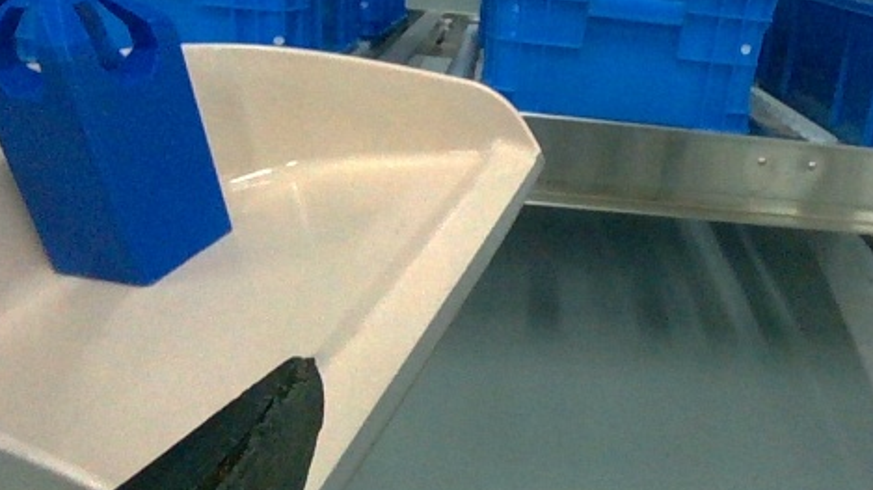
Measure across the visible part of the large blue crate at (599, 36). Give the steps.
Real span: about 29.7 cm
Opposite edges: (480, 24), (758, 54)
Apparent span = sqrt((758 - 480)^2 + (54 - 24)^2) = 280 px
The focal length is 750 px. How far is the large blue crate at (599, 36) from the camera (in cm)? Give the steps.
Depth = focal length * real span / apparent span = 750 * 29.7 / 280 = 79.6 cm
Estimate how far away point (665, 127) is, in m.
0.753
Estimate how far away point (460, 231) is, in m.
0.261
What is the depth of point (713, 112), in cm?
83.7
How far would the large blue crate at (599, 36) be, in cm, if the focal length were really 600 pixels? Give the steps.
Depth = focal length * real span / apparent span = 600 * 29.7 / 280 = 63.6 cm
